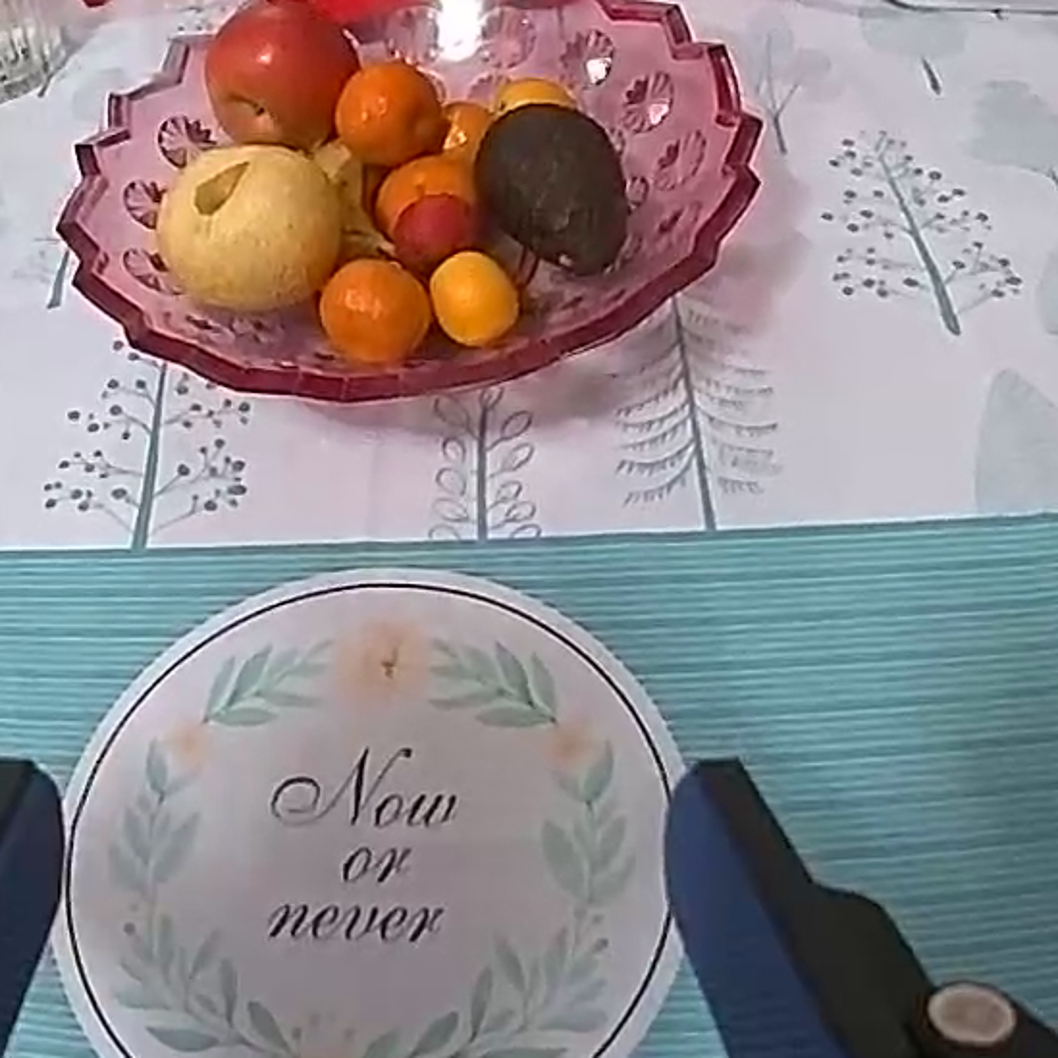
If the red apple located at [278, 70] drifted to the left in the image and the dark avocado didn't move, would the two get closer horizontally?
no
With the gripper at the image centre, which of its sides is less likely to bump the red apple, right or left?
right
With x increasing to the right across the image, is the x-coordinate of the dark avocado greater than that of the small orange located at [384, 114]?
yes
